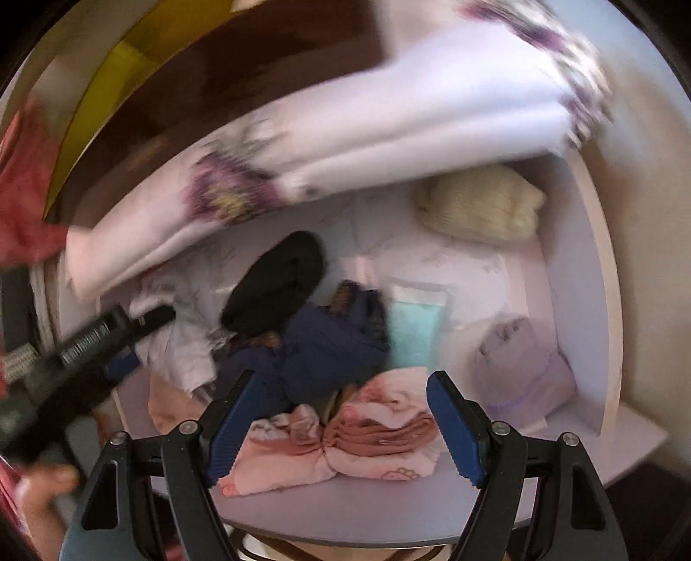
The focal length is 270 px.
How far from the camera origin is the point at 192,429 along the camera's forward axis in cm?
6.4

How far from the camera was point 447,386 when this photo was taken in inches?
3.65

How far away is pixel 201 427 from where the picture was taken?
0.215 ft

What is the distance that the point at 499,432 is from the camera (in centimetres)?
6.4

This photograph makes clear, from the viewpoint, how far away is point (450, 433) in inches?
3.12

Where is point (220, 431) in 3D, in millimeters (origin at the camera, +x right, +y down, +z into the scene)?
(-37, 40, 66)

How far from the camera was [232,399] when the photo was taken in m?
0.082

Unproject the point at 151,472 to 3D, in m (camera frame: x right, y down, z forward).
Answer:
(-0.060, 0.055, 0.053)

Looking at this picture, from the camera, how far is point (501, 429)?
6.5 cm

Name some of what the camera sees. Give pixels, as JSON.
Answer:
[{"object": "red cloth", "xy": [26, 194]}, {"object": "white floral-edged cloth", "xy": [389, 130]}, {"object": "cream knit", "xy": [480, 207]}, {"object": "pink printed roll", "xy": [376, 436]}, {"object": "yellow strip", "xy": [125, 69]}, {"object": "open white drawer", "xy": [600, 311]}]

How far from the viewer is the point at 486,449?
0.060 meters
